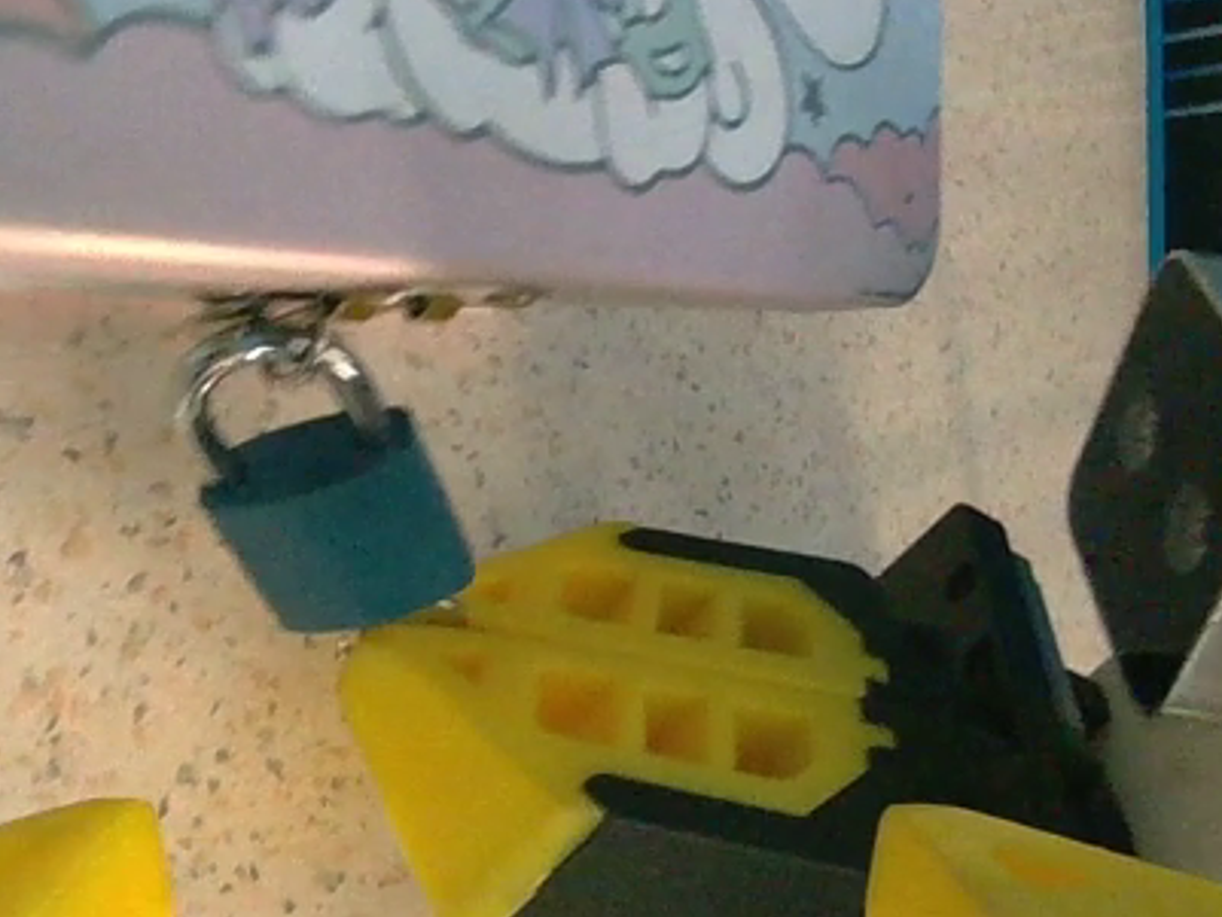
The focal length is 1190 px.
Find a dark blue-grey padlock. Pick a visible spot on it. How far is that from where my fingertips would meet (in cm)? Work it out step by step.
Where the fingertips would meet: pixel (515, 863), depth ~ 9.3 cm
Dark blue-grey padlock: pixel (333, 513), depth ~ 12.7 cm
Ahead = object depth - fingertip depth = 12.7 - 9.3 = 3.4 cm
Right of the fingertips ~ -1.9 cm
Down from the fingertips ~ -2.5 cm
Distance = sqrt(ahead**2 + right**2 + down**2) = sqrt(3.4**2 + (-1.9)**2 + (-2.5)**2) = 4.6 cm
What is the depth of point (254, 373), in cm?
16.6
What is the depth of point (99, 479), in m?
0.150
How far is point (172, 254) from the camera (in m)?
0.071
